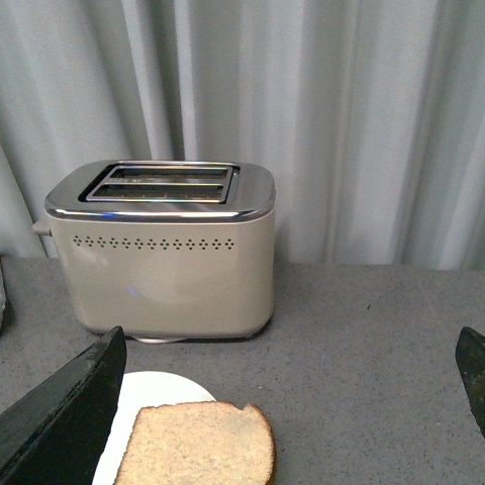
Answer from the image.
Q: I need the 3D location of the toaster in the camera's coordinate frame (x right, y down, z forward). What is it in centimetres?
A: (-8.8, -0.5, 41.6)
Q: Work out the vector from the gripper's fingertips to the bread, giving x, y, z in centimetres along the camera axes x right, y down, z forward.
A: (-5.7, 15.2, 25.4)
